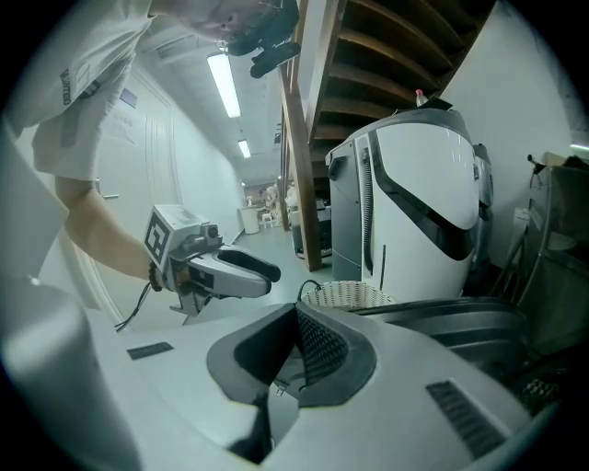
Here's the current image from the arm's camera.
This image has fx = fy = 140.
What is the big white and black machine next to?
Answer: It stands next to a wooden staircase.
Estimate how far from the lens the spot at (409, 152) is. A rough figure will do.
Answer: about 1ft
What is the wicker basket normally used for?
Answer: Holding or carrying things
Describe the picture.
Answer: A person in a white T-shirt holds a gripper device with a square black-and-white marker in a corridor, near a large white and black machine by a wooden staircase.
